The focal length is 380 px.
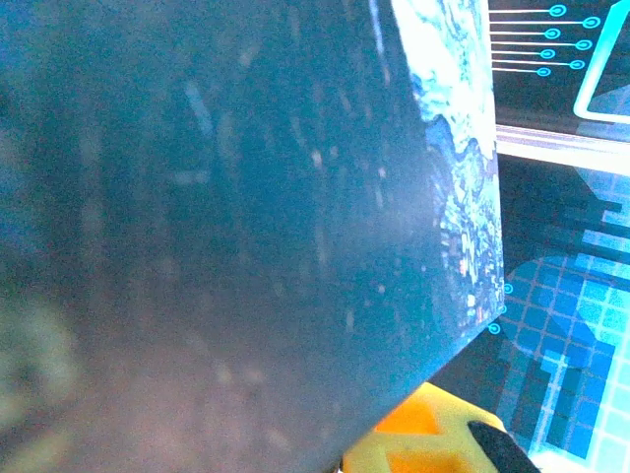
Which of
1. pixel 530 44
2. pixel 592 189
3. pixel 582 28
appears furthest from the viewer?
pixel 592 189

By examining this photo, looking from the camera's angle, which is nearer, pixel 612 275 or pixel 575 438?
pixel 575 438

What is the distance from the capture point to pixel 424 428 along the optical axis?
2.57 inches

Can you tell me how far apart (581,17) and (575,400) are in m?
0.54

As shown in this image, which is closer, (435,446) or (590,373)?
(435,446)

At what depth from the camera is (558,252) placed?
0.66 metres

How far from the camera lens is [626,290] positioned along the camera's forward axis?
604 mm

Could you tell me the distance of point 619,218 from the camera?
635 mm

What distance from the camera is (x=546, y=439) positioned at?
0.58 metres

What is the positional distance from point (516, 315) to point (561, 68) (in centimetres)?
39.3

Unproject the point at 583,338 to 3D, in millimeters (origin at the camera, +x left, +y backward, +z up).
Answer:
(-429, -606, -164)

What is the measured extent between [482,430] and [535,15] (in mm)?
586

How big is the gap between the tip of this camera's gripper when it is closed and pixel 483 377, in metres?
0.65

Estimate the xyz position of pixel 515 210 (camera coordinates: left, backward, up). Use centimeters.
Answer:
(-37.0, -70.3, 4.7)

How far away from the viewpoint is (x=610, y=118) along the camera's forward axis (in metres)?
0.60

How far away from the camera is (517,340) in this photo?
64.0cm

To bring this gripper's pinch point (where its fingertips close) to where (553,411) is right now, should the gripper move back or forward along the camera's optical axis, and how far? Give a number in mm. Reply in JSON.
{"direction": "forward", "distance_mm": 499}

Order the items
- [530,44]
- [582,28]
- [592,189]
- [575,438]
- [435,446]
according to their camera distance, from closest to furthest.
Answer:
[435,446], [582,28], [530,44], [575,438], [592,189]

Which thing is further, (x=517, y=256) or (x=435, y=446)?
(x=517, y=256)

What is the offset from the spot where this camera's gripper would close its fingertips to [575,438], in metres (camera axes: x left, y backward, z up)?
(-0.392, -0.480, -0.271)

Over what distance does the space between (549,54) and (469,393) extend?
1.760 feet

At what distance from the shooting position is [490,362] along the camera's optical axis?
2.118 feet

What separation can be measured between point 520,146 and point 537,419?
1.549ft

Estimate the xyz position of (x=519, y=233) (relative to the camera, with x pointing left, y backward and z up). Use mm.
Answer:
(-370, -690, 5)

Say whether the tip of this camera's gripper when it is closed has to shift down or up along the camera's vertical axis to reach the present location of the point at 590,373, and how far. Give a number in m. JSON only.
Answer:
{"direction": "down", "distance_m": 0.180}

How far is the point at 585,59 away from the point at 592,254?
31.2 centimetres

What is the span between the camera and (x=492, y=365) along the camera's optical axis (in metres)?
0.64
